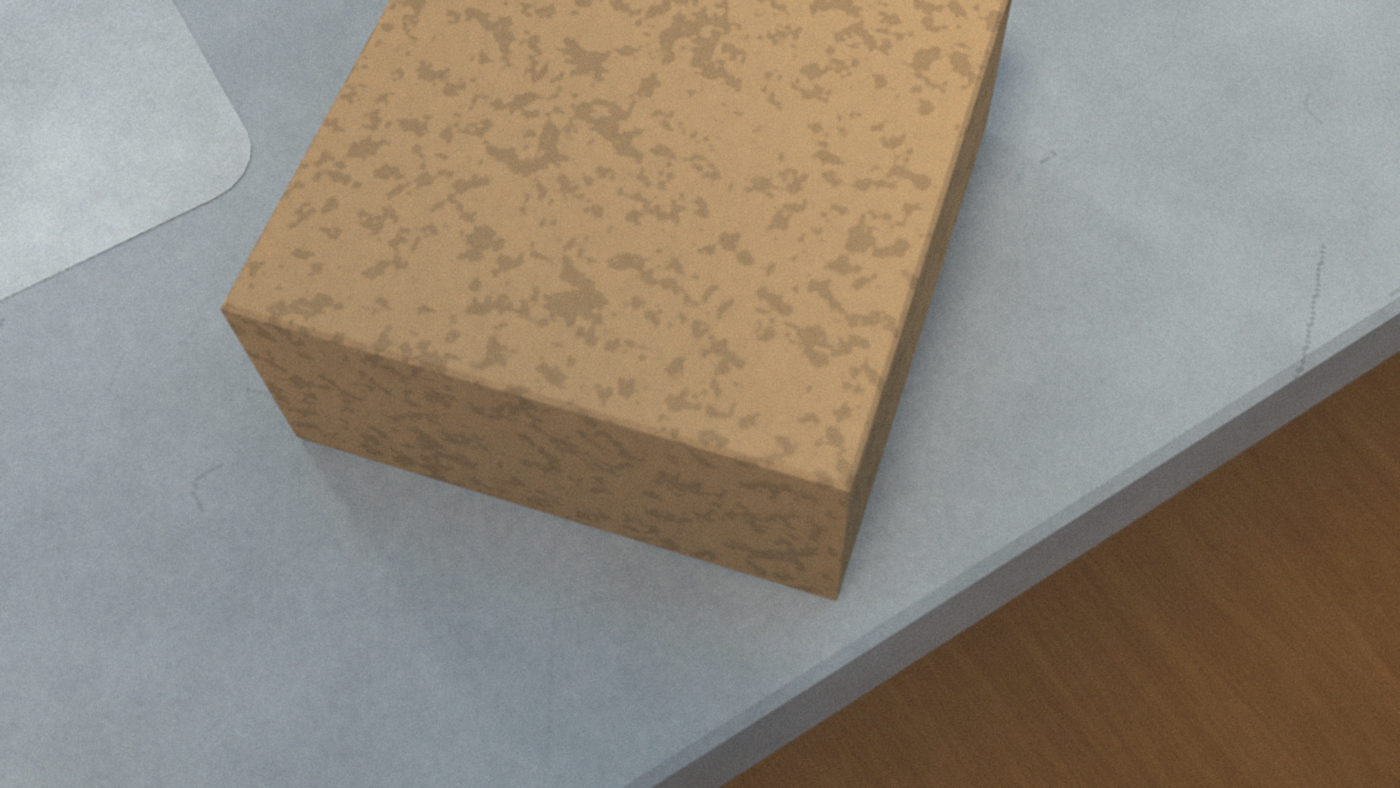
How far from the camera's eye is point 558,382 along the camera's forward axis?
0.727 ft

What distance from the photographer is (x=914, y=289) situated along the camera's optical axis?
0.746 feet

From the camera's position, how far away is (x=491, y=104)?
9.63 inches

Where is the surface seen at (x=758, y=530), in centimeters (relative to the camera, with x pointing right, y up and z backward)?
(0.9, -2.0, -23.6)

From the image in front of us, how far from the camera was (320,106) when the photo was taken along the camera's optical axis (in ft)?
0.990

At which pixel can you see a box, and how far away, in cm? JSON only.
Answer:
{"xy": [629, 258], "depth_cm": 23.1}

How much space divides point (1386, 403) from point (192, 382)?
0.824 meters

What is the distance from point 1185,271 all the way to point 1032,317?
0.096 ft

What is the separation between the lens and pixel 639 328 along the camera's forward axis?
0.225 meters

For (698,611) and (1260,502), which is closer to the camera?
(698,611)

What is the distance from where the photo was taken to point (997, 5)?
25.0cm

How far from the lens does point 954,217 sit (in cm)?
27.5

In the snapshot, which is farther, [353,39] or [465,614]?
[353,39]

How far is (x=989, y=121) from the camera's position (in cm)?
29.5

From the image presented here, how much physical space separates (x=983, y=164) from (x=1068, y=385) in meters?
0.048

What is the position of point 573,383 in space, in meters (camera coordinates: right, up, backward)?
(-0.018, 0.001, -0.221)

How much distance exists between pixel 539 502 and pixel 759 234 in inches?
2.34

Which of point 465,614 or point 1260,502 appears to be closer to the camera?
point 465,614
